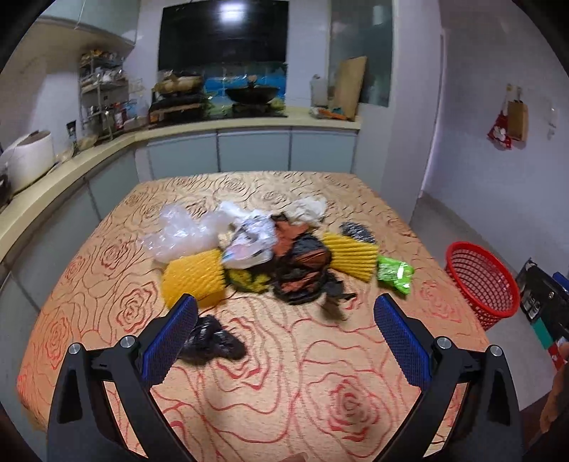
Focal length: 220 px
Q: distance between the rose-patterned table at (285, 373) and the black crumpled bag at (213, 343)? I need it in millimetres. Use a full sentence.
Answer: The rose-patterned table at (285, 373) and the black crumpled bag at (213, 343) sit about 71mm from each other.
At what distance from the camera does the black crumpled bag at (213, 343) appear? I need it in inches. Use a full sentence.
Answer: The distance from the camera to the black crumpled bag at (213, 343) is 6.9in.
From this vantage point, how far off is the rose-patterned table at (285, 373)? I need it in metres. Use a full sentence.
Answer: Relative to the camera, the rose-patterned table at (285, 373) sits at a depth of 0.174m.
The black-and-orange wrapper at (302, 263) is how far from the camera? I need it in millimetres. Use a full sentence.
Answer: The distance from the camera to the black-and-orange wrapper at (302, 263) is 228mm.
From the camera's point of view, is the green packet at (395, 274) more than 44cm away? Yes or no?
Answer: No.
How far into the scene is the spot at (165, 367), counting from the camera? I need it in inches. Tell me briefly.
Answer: The spot at (165, 367) lies at roughly 2.6in from the camera.
